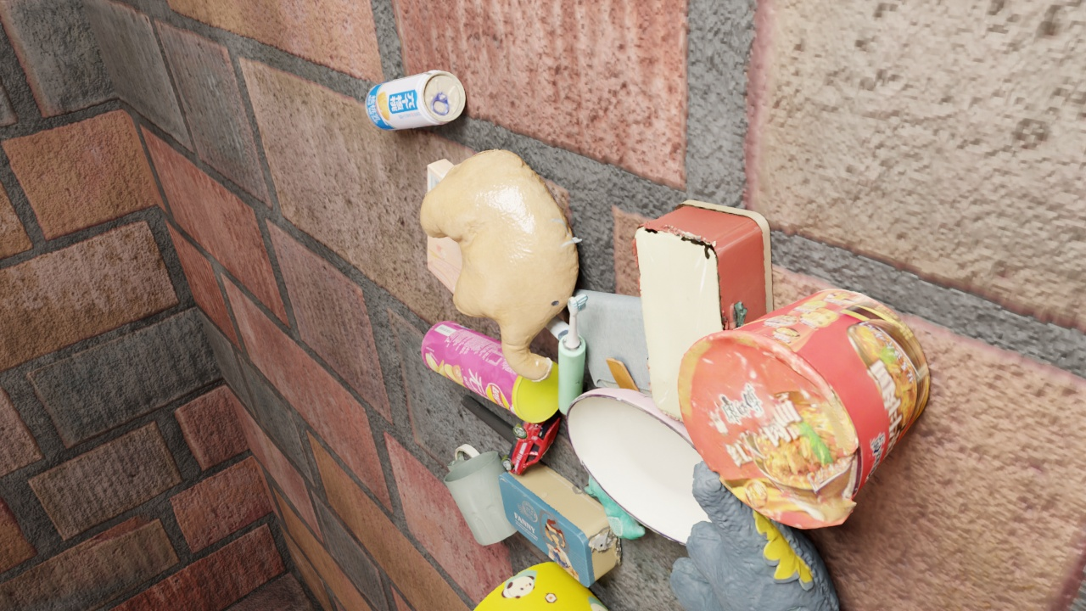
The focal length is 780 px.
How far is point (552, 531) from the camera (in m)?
0.932
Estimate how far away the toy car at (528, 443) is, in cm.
93.3
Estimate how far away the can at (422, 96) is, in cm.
82.6
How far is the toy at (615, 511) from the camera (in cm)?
86.9
